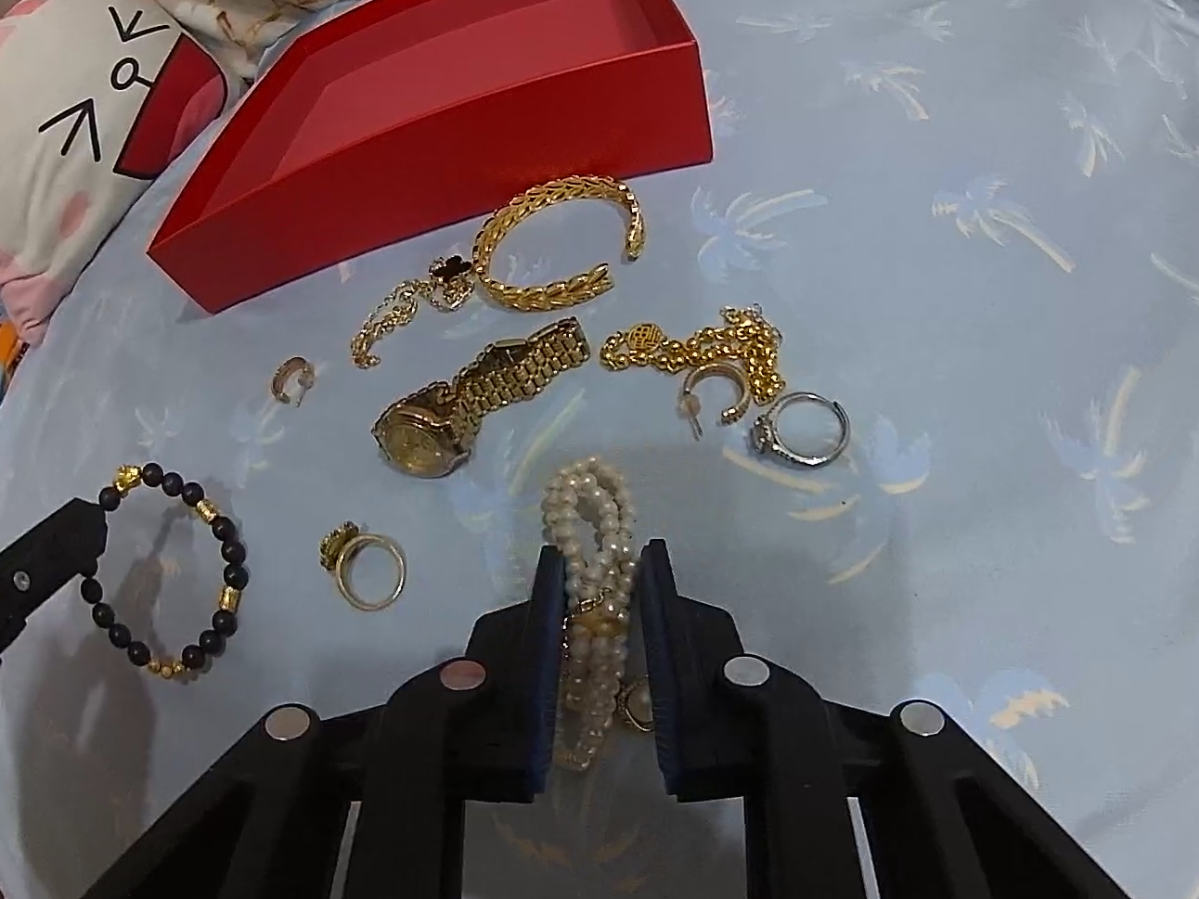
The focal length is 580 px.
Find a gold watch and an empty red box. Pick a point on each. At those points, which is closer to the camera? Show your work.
Gold watch: at (470, 398), depth ≈ 15.3 cm
Empty red box: at (452, 79), depth ≈ 28.0 cm
Depths: 15.3 < 28.0
Closer: gold watch
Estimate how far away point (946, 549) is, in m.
0.112
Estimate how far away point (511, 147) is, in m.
0.180
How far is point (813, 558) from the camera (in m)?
0.120
